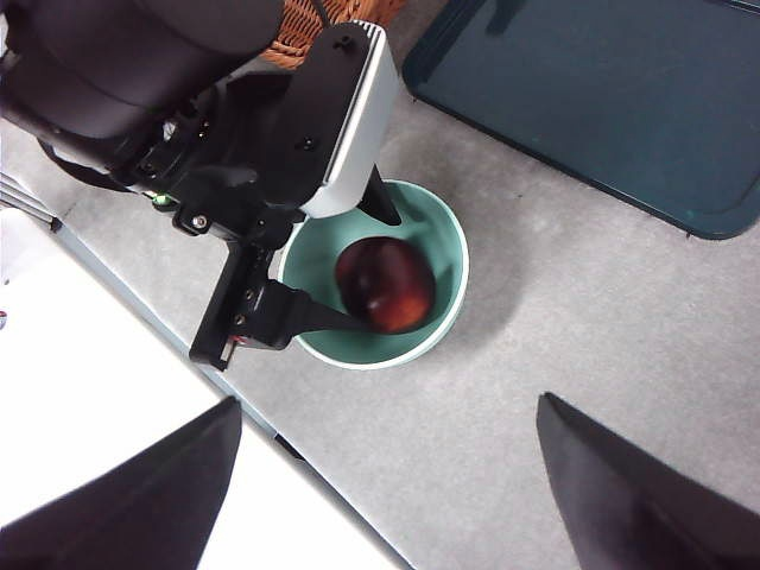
How far is the tray @ 594,83 to the plum @ 386,286?
Straight-line distance, the tray @ 594,83 to the plum @ 386,286: 210 mm.

How far away does the plum @ 386,286 sit from the point where this was shot?
From where the picture was taken, the plum @ 386,286 is about 300 mm away.

What's the grasp width for the plum @ 386,286?
The physical width of the plum @ 386,286 comes out to 58 mm.

Depth estimate for the bowl @ 439,238, please.
In this image, the depth of the bowl @ 439,238 is roughly 339 mm.

